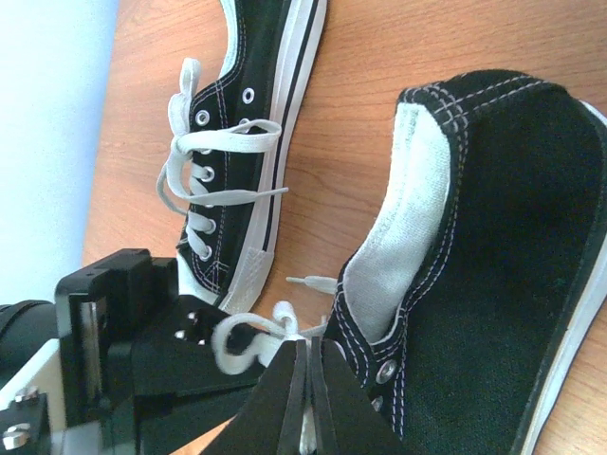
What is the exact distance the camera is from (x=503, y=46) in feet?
0.475

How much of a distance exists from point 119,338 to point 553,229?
0.512 feet

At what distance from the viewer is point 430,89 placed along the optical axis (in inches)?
3.53

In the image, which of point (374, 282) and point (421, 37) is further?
point (421, 37)

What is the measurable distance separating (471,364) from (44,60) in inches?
29.30

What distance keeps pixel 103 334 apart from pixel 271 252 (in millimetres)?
114

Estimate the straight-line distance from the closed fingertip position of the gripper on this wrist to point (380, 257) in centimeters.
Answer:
4.7

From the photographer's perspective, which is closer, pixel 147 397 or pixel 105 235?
pixel 147 397

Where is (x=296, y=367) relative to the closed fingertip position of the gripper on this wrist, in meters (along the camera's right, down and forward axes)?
(-0.003, -0.004, -0.018)

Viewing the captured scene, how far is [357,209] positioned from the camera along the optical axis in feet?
0.639

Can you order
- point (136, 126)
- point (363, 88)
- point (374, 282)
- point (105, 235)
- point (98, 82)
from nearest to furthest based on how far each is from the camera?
point (374, 282), point (363, 88), point (136, 126), point (105, 235), point (98, 82)

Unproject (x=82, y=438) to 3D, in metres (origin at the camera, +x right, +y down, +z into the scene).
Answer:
(-0.084, 0.081, 0.140)

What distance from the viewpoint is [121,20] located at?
1.915 feet

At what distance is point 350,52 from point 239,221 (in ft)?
0.379

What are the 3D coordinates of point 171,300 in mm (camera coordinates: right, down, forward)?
(-67, 37, 186)

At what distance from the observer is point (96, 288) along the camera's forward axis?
0.140 m

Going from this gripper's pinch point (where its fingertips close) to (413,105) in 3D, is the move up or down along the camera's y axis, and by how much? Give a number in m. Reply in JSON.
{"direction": "up", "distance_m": 0.065}

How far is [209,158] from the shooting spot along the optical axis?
23.2 cm

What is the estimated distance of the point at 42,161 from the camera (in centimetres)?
62.3

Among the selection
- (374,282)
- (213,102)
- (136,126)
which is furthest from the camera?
(136,126)

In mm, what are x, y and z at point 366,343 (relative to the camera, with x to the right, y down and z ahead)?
(20, 37, 118)

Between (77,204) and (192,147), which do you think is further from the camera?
(77,204)

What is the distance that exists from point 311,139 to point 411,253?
0.123 meters

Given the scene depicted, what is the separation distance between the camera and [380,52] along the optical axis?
7.49 inches

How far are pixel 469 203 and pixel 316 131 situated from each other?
13.1cm

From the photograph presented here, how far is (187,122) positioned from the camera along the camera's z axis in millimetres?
232

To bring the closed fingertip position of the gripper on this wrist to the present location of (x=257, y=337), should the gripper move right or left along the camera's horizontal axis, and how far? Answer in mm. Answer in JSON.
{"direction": "left", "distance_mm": 20}
